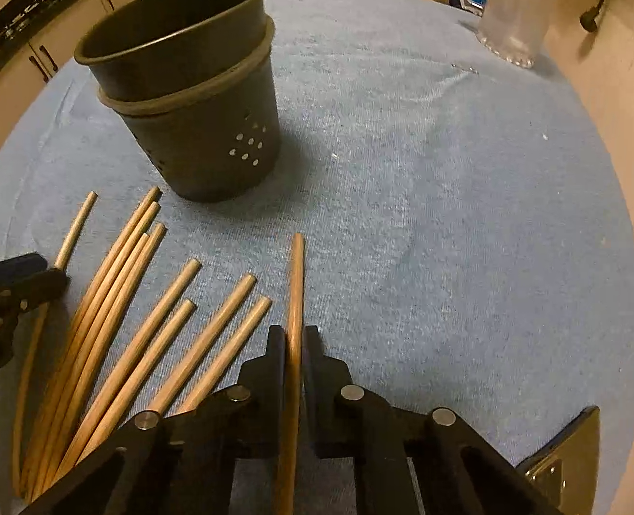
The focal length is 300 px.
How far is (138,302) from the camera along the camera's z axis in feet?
0.428

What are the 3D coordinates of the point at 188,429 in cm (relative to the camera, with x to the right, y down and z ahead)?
(-3.3, 4.6, 6.3)

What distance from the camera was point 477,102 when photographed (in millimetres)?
187

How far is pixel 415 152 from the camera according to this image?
0.164 metres

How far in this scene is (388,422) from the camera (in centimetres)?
6.7

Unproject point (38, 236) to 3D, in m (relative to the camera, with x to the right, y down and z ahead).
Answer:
(-0.200, -0.016, 0.144)

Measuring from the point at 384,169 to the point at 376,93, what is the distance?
0.070m

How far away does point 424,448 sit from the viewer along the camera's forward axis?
6.5cm

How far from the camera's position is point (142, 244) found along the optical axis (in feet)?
0.453

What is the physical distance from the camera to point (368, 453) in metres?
0.057

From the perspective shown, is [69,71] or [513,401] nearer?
[513,401]

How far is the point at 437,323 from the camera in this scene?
129mm

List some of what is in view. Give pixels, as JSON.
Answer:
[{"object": "clear glass jug", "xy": [511, 5]}, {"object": "dark phone", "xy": [560, 469]}]

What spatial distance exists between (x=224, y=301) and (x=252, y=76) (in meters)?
0.098

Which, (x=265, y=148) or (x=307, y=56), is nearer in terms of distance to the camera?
(x=265, y=148)

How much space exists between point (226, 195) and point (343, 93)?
11.1 centimetres

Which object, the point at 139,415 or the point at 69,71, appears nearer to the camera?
the point at 139,415

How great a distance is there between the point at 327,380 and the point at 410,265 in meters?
0.074
